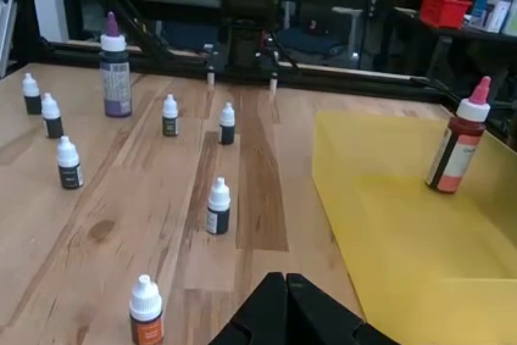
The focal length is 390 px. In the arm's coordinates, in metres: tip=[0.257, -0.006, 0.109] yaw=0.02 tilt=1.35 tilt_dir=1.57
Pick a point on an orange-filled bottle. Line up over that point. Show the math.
Orange-filled bottle: at (144, 299)
Where the gripper would land: below the picture
Gap right in the picture ≈ -0.059 m
Gap up in the picture ≈ 0.082 m
Picture right, in the arm's axes = (cos(yaw), sin(yaw)) = (cos(0.02), sin(0.02)) = (1.000, 0.020)
Picture up, in the arm's axes = (-sin(yaw), cos(yaw)) = (-0.020, 1.000)
Move = gap right × picture right + gap up × picture up = -0.059 × (1.000, 0.020) + 0.082 × (-0.020, 1.000) = (-0.061, 0.081) m
New position = tip + move = (0.257, -0.006) + (-0.061, 0.081) = (0.196, 0.075) m
Length of the move = √((-0.061)² + 0.081²) = 0.101 m
Already lined up (within 0.02 m)? 0.101 ≥ 0.02, so no
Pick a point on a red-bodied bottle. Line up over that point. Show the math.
Red-bodied bottle: at (465, 132)
Where the gripper would land: below the picture
Gap right in the picture ≈ 0.221 m
Gap up in the picture ≈ 0.301 m
Picture right, in the arm's axes = (cos(yaw), sin(yaw)) = (cos(0.02), sin(0.02)) = (1.000, 0.020)
Picture up, in the arm's axes = (-sin(yaw), cos(yaw)) = (-0.020, 1.000)
Move = gap right × picture right + gap up × picture up = 0.221 × (1.000, 0.020) + 0.301 × (-0.020, 1.000) = (0.215, 0.305) m
New position = tip + move = (0.257, -0.006) + (0.215, 0.305) = (0.472, 0.299) m
Length of the move = √(0.215² + 0.305²) = 0.373 m
Already lined up (within 0.02 m)? 0.373 ≥ 0.02, so no
